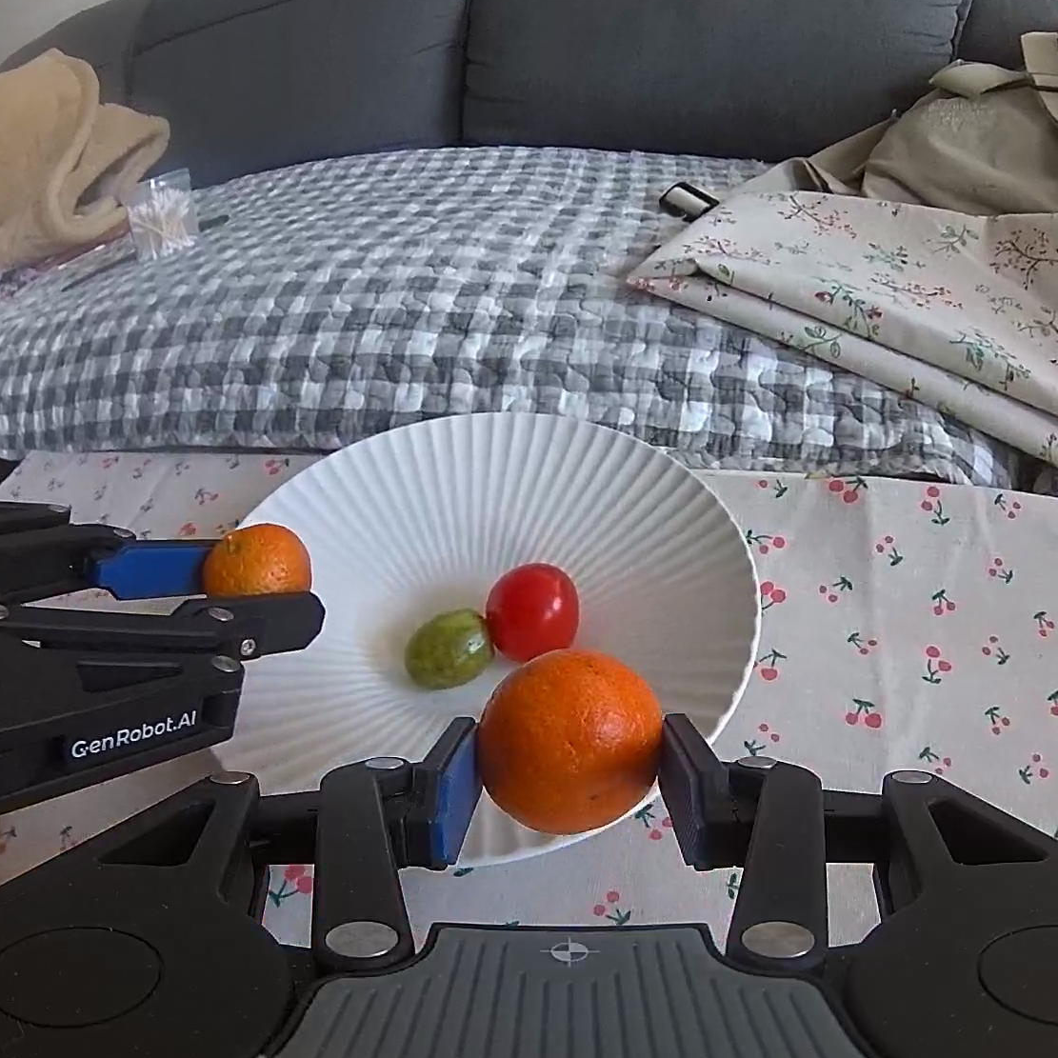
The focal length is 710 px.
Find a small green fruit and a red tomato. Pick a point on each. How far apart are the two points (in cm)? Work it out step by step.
Small green fruit: pixel (449, 649), depth ~ 25.6 cm
Red tomato: pixel (532, 611), depth ~ 25.6 cm
Gap across the image ~ 3.4 cm
Depth gap = 25.6 - 25.6 = 0.0 cm
Straight-line distance = sqrt(gap across the image**2 + depth gap**2) = sqrt(3.4**2 + 0.0**2) = 3.4 cm
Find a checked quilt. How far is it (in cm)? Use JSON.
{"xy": [380, 331], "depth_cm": 38.8}
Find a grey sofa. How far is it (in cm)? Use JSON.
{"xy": [666, 17], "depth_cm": 60.0}
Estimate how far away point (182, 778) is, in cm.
24.7
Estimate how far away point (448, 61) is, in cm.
72.1
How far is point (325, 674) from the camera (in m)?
0.260
